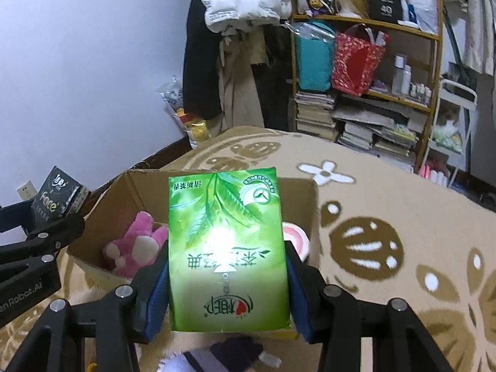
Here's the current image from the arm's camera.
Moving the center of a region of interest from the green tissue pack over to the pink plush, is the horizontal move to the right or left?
Left.

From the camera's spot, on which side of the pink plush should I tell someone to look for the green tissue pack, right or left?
Right.

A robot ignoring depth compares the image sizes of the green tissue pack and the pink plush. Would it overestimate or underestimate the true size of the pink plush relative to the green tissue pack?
Underestimate.

